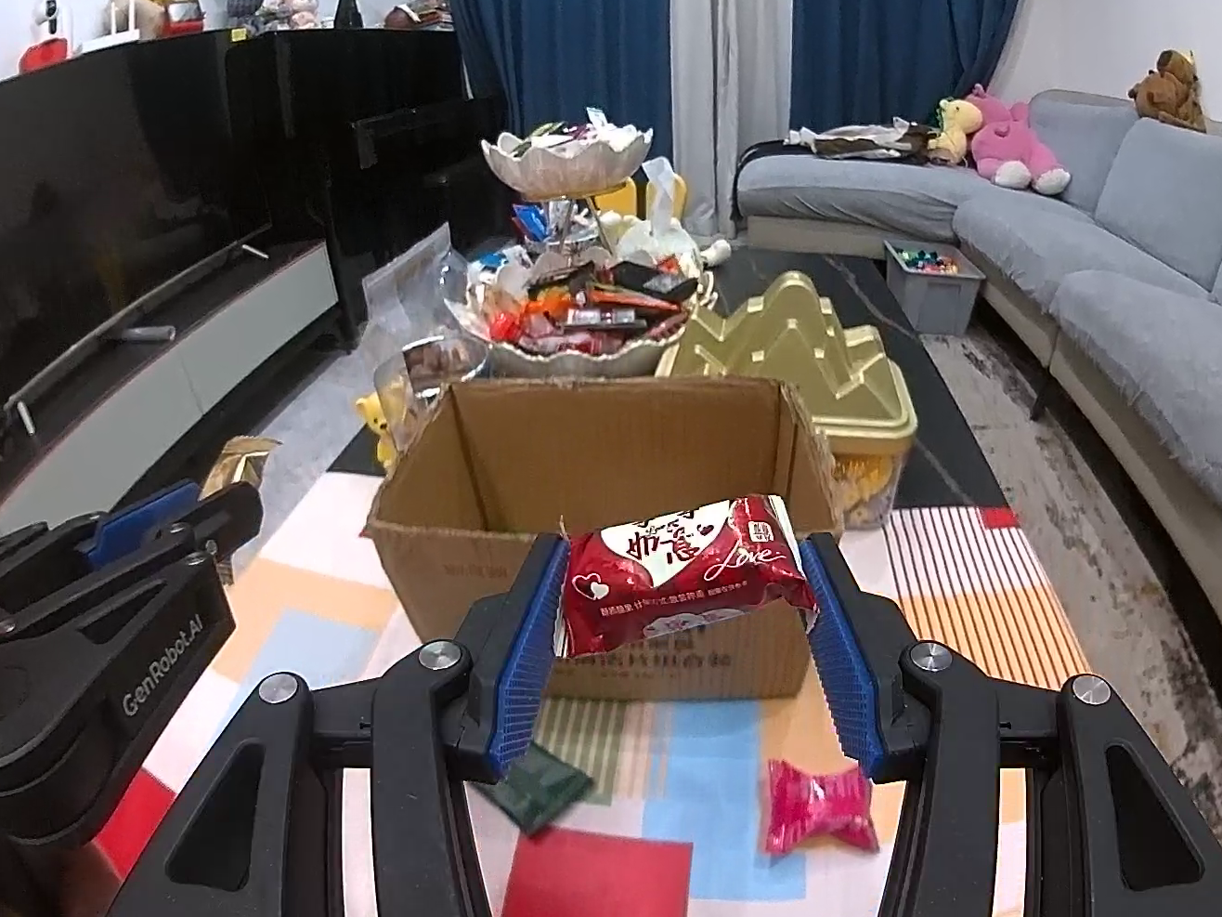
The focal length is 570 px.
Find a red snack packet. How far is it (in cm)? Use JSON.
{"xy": [698, 567], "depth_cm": 10.3}
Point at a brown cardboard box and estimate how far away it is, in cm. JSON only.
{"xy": [507, 463], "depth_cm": 39.8}
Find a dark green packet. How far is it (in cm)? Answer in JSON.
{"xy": [538, 790], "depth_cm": 26.1}
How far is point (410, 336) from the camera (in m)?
0.562
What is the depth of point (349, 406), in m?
1.398
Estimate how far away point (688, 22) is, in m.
2.168
